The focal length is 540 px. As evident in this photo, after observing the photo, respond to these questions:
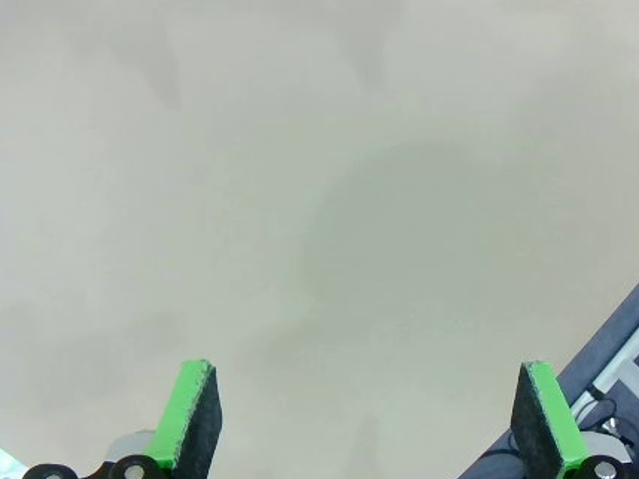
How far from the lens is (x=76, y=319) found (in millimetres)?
274

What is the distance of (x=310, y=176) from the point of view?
10.23 inches

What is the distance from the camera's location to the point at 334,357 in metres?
0.289

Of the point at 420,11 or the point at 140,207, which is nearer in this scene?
the point at 420,11

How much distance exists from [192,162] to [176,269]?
0.182 feet

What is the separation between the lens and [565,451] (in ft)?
0.301

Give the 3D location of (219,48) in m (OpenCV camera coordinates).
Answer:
(-0.048, -0.089, 0.239)

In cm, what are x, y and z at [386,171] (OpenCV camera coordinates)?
(3.3, -3.3, 26.1)

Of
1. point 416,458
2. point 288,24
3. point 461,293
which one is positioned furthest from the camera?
point 416,458

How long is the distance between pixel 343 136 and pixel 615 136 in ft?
0.493

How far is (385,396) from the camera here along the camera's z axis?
11.74 inches

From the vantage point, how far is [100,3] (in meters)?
0.229

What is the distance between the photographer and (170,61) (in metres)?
0.240

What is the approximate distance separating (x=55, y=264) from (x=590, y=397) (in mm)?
1451

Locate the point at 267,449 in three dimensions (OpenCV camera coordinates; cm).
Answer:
(-3.3, 12.5, 30.5)

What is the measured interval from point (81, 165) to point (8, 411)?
16.7cm

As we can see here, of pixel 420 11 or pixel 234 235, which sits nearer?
pixel 420 11

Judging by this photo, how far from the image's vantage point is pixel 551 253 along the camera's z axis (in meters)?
0.278

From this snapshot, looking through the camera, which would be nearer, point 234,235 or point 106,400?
point 234,235

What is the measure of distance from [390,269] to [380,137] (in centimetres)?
6.8

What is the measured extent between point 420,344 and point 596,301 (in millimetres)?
110

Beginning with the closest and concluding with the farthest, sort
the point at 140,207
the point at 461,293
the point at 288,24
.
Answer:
the point at 288,24, the point at 140,207, the point at 461,293

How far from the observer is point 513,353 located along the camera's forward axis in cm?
29.5
